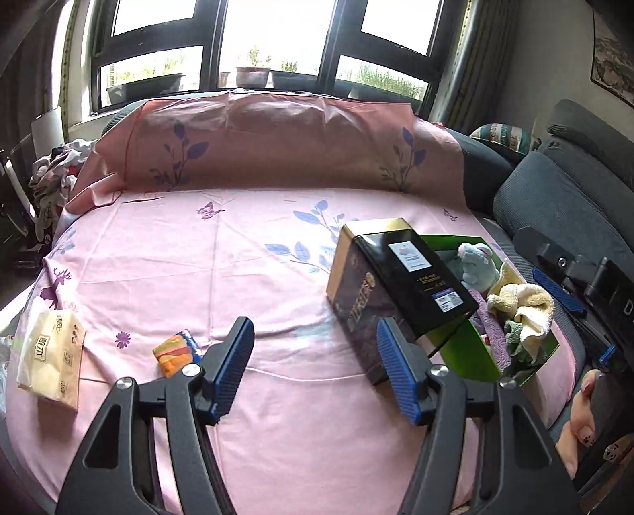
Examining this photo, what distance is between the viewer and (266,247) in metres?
0.400

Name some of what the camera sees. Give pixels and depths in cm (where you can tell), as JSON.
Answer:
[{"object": "small orange-and-blue packet", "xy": [177, 352], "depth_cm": 21.8}, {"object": "tissue pack", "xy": [51, 358]}, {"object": "bed", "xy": [197, 246], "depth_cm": 37.6}]

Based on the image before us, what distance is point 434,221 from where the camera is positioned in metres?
0.562

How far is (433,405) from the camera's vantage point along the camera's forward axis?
0.061m

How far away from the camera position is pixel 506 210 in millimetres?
672

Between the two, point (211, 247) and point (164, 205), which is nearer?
point (211, 247)

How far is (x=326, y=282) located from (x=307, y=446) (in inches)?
9.11

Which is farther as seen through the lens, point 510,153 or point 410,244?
point 510,153

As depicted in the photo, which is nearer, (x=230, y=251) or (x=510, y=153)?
(x=230, y=251)

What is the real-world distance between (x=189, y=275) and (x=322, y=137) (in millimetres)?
450

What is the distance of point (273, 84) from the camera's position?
1.063 meters

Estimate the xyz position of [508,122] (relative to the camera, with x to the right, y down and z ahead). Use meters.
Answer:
(1.112, -0.788, 0.941)

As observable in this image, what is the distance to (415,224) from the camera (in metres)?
0.527

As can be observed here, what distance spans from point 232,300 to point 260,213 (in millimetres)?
209

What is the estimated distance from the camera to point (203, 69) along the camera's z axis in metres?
0.813

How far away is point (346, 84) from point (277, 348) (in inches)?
53.16

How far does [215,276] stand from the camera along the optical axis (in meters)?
0.339

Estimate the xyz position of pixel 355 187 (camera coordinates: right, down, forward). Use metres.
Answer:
(0.099, -0.182, 0.616)
